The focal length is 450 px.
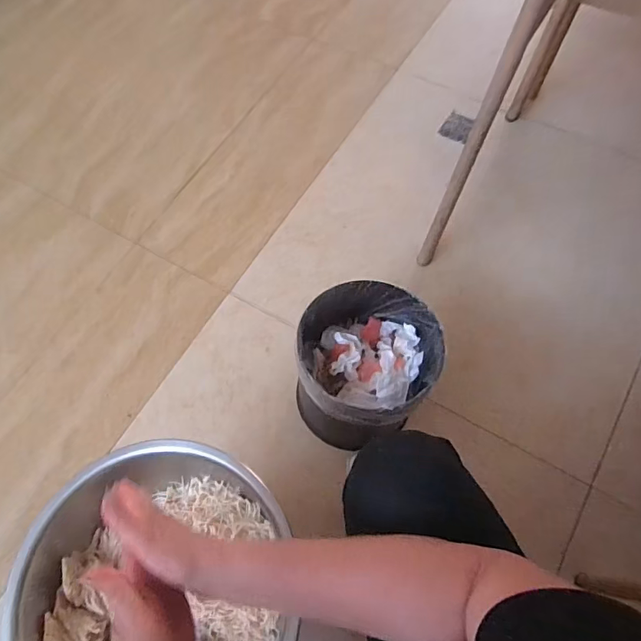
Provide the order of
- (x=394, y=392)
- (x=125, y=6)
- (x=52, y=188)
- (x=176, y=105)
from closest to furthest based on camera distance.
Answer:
(x=394, y=392)
(x=52, y=188)
(x=176, y=105)
(x=125, y=6)

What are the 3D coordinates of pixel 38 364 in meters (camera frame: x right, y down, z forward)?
(-0.605, 0.095, 0.910)

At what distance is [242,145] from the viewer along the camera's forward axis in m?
1.25

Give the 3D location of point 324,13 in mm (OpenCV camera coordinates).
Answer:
(-2, -930, 1534)

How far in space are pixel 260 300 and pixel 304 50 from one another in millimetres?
867

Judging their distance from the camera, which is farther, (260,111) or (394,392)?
(260,111)

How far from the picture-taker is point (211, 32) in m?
1.47

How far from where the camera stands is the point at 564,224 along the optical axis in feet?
3.97

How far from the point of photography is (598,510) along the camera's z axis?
2.669 feet

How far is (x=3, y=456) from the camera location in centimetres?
82.9

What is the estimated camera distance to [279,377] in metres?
0.92

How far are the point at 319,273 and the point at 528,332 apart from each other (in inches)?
18.66

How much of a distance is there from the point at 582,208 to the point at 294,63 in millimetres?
882

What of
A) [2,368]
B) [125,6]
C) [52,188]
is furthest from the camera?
[125,6]

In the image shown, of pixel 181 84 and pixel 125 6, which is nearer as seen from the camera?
pixel 181 84

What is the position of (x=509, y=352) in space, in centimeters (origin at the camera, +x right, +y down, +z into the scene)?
(39.7, 7.6, 100.7)

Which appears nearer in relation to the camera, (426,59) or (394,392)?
(394,392)

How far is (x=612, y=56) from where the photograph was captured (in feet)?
4.43

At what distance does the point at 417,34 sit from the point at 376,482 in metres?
1.39

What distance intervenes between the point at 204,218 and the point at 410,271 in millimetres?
505

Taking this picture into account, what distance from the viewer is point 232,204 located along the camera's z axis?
3.756ft

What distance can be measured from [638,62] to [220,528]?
152.6cm

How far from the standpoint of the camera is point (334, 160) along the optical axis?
124.2 centimetres
